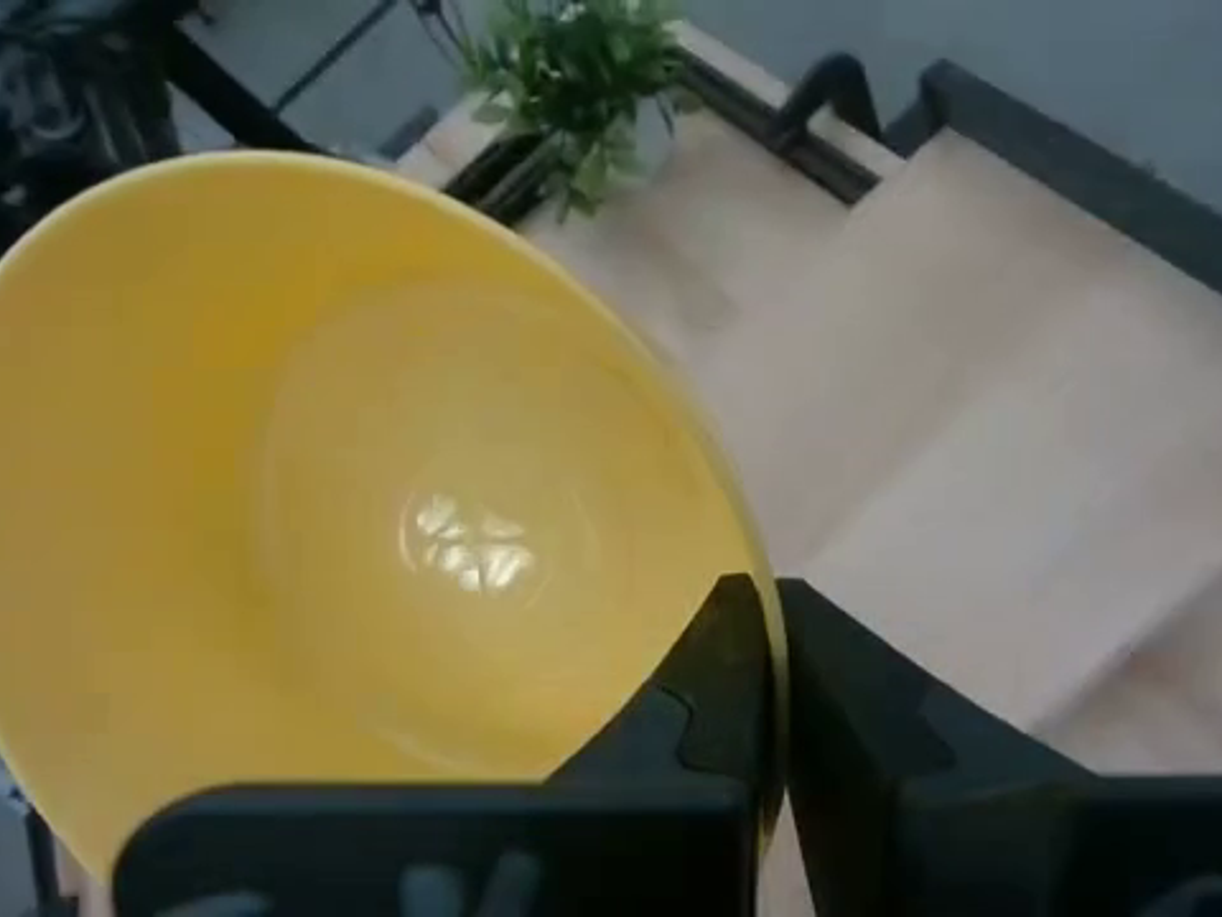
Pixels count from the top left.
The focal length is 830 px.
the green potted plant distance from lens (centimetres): 53.3
